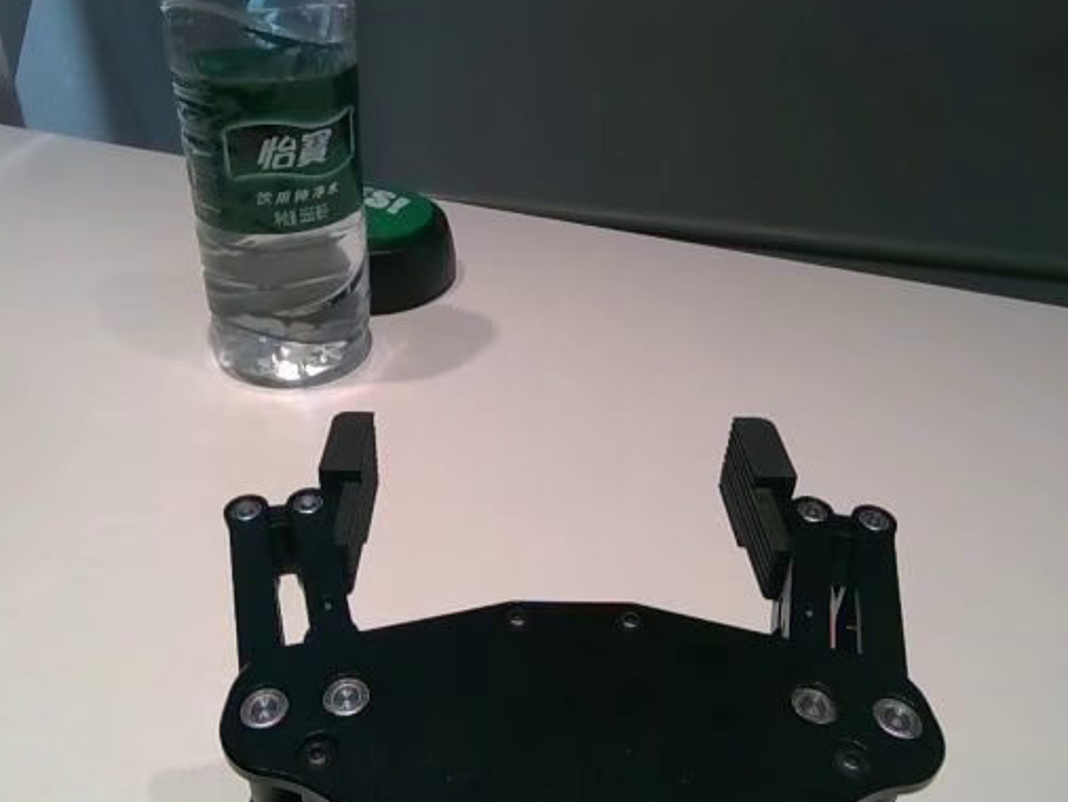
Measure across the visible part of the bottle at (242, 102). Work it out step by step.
Physical size ~ 5.5 cm
Opposite edges: (178, 106), (355, 97)
Apparent size = sqrt((355 - 178)**2 + (106 - 97)**2) = 177 px
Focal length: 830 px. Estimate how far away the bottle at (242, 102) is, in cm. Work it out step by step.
Depth = focal length * physical size / apparent size = 830 * 5.5 / 177 = 25.8 cm
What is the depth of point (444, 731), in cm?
9.7
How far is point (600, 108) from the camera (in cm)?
73.3
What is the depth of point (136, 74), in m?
0.76
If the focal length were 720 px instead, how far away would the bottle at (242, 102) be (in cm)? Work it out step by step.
Depth = focal length * physical size / apparent size = 720 * 5.5 / 177 = 22.4 cm
